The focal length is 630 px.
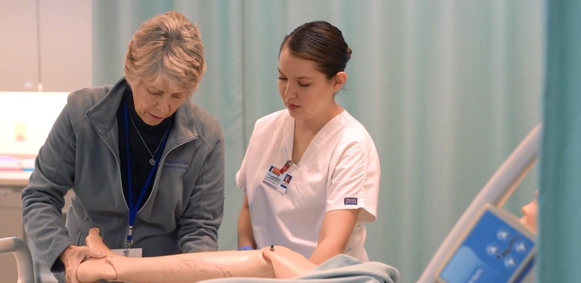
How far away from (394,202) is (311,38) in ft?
5.03

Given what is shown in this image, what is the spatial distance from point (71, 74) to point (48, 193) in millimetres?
2300

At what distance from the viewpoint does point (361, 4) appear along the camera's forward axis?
3.18m

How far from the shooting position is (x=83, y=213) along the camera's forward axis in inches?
71.7

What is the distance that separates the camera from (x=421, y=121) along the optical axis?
10.4 ft

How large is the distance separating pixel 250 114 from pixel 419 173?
909 millimetres

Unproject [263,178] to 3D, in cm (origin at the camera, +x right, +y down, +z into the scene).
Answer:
(-8, 11, 198)

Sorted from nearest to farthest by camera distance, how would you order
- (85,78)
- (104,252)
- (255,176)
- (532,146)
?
(532,146), (104,252), (255,176), (85,78)

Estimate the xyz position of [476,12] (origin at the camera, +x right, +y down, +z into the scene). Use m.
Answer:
(0.90, -0.62, 3.09)

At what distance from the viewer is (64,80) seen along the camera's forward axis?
3876mm

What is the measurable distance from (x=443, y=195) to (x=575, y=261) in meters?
2.48

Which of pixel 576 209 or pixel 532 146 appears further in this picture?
pixel 532 146

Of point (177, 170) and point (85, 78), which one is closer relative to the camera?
point (177, 170)

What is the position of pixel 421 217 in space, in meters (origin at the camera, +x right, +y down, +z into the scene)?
(0.65, 0.38, 3.17)

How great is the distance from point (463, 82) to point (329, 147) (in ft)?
4.74

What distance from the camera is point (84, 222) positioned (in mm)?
1808

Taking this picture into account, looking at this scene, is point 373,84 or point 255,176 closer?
point 255,176

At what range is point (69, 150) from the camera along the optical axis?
1.73 metres

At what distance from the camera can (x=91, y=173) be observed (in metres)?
1.74

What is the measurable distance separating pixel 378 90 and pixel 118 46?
1379mm

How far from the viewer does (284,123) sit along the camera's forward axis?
2063 mm

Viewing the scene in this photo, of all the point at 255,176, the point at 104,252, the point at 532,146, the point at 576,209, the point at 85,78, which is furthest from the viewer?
the point at 85,78

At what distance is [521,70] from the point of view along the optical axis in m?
3.09
